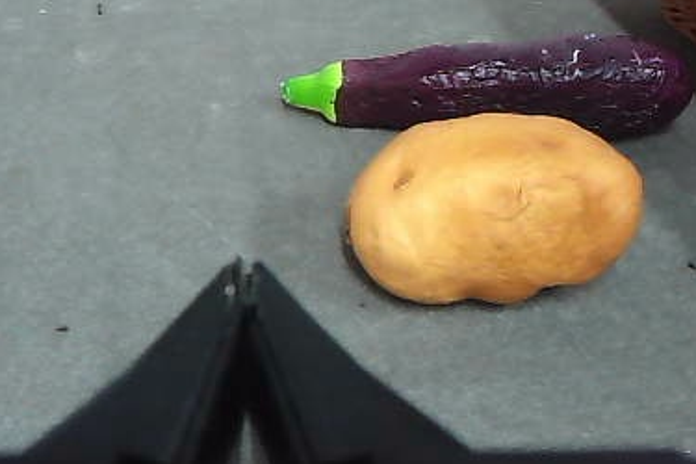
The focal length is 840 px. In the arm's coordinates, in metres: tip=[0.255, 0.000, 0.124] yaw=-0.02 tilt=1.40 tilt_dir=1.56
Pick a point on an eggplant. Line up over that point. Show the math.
Eggplant: pixel (620, 86)
Spot straight below the gripper: below the picture
Gap right in the picture ≈ 0.152 m
Gap up in the picture ≈ 0.207 m
Picture right, in the arm's axes = (cos(yaw), sin(yaw)) = (cos(-0.02), sin(-0.02)) = (1.000, -0.020)
Picture up, in the arm's axes = (-sin(yaw), cos(yaw)) = (0.020, 1.000)
Move = gap right · picture right + gap up · picture up = 0.152 · (1.000, -0.020) + 0.207 · (0.020, 1.000) = (0.156, 0.204) m
Target = tip + move = (0.255, 0.000) + (0.156, 0.204) = (0.411, 0.204) m
Distance to move = √(0.156² + 0.204²) = 0.257 m
Lined up before moving (within 0.02 m)? 0.257 ≥ 0.02, so no
